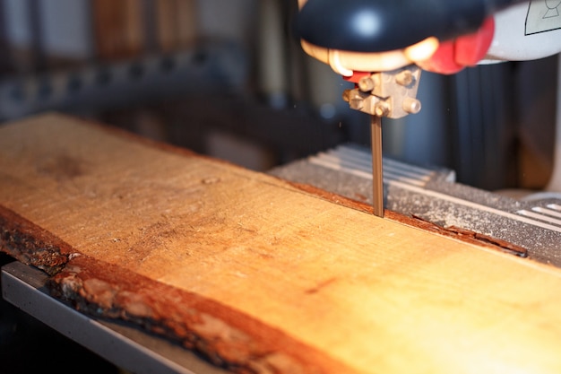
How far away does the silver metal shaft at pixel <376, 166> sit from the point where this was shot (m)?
approximately 1.41 meters

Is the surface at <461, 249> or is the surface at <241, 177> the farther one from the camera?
the surface at <241, 177>

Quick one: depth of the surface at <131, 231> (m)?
approximately 1.44 meters

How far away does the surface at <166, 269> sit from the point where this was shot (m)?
approximately 1.34 meters

